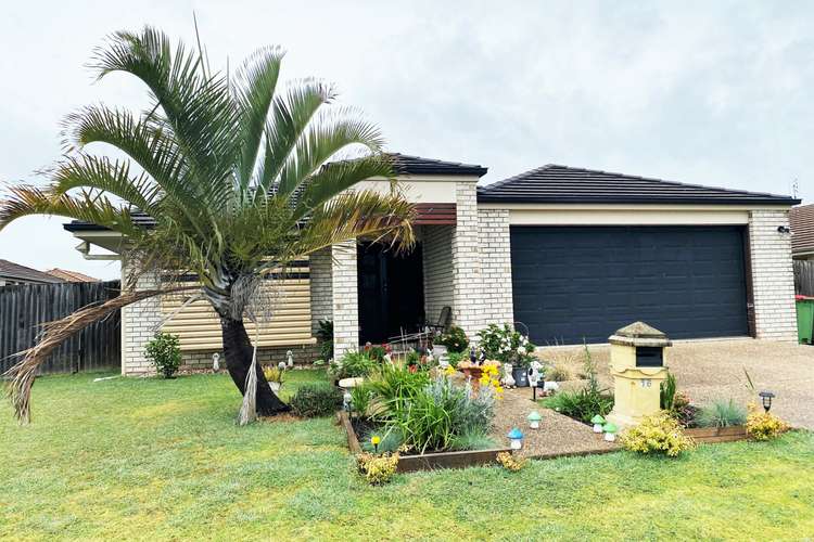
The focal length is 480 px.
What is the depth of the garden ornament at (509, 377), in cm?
743.0
